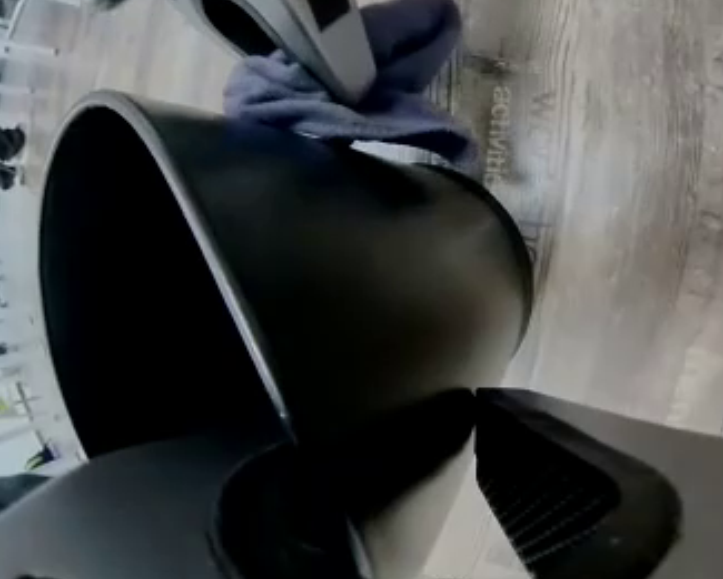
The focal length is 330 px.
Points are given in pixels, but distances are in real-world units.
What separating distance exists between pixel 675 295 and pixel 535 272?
0.118 metres

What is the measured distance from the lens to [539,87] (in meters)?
0.213

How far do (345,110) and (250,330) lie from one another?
0.111 m

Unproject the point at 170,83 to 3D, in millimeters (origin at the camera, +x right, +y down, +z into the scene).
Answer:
(-343, -328, 490)

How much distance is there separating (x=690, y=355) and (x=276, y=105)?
338mm

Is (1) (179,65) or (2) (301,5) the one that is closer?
(2) (301,5)

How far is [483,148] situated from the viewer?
0.252m

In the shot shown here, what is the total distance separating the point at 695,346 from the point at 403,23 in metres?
0.324

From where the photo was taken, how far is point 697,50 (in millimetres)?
133

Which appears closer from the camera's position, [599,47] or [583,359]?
[599,47]

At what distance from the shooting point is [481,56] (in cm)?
23.2

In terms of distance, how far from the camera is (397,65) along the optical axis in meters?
0.159

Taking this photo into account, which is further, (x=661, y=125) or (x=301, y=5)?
(x=661, y=125)

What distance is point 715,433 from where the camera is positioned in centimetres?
19.2

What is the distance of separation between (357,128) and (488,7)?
214 mm

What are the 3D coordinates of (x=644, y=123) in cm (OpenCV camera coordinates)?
(21.0, -12.0, 17.6)

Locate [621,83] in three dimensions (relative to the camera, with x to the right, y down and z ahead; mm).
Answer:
(195, -155, 176)

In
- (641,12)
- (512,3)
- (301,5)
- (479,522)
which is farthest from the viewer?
(479,522)

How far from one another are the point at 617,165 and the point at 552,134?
58mm

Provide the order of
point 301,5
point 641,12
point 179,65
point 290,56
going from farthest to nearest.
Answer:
point 179,65, point 641,12, point 290,56, point 301,5

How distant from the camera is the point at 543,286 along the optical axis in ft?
0.831

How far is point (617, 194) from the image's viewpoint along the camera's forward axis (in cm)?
20.2

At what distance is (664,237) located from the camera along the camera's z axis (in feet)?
0.621
